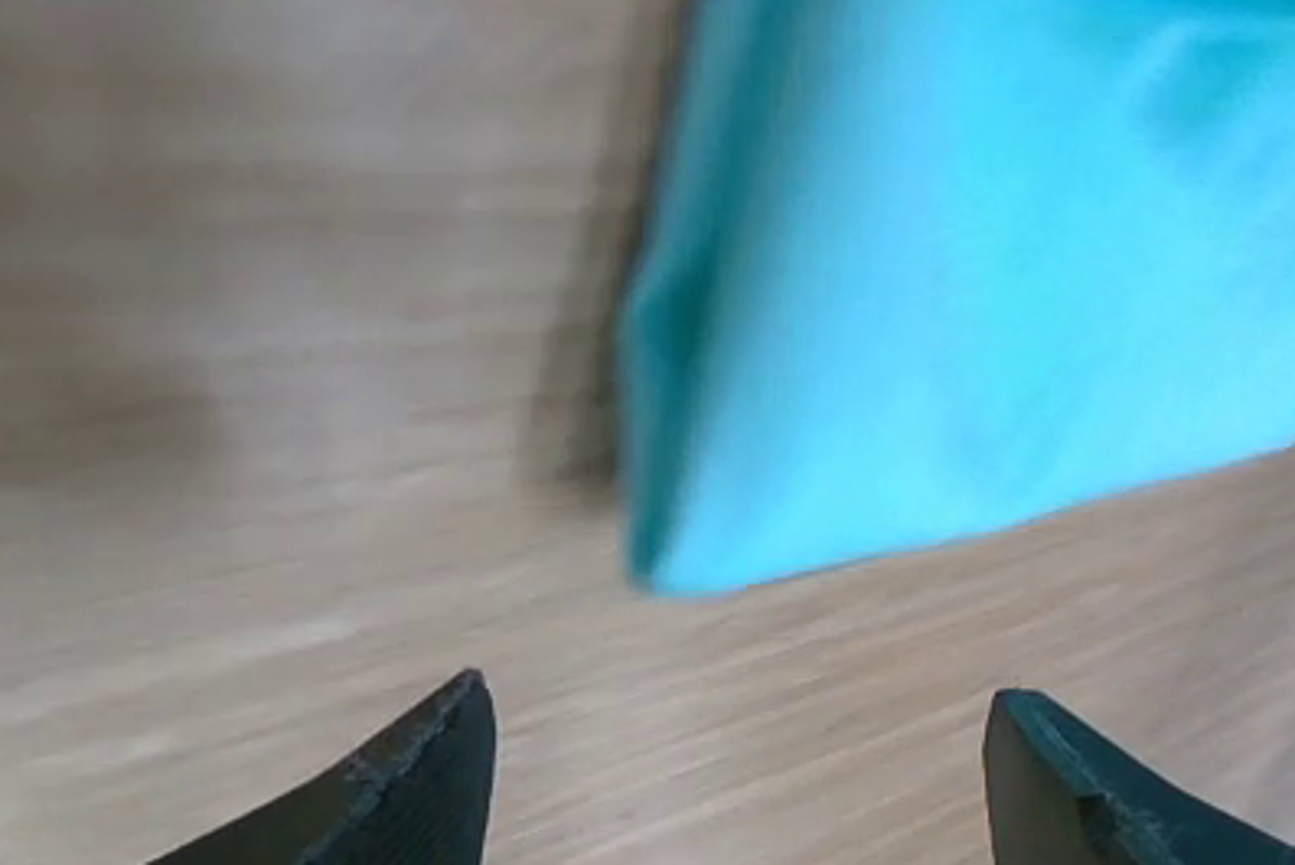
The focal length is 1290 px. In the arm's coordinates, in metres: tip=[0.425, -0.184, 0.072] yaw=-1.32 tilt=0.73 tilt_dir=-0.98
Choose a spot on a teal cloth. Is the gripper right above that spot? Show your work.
Teal cloth: pixel (1110, 73)
Going straight down, the gripper lands at: (481, 473)
Error right in the picture ≈ 0.100 m
Error up in the picture ≈ 0.044 m
Picture right, in the arm's axes = (cos(yaw), sin(yaw)) = (cos(-1.32), sin(-1.32)) = (0.248, -0.969)
Picture up, in the arm's axes = (-sin(yaw), cos(yaw)) = (0.969, 0.248)
Move = error right * picture right + error up * picture up = 0.100 * (0.248, -0.969) + 0.044 * (0.969, 0.248) = (0.067, -0.086) m
New position = tip + move = (0.425, -0.184) + (0.067, -0.086) = (0.492, -0.270) m
Length of the move = sqrt(0.067^2 + (-0.086)^2) = 0.109 m
Lined up (within 0.02 m)? 0.109 >= 0.02, so no
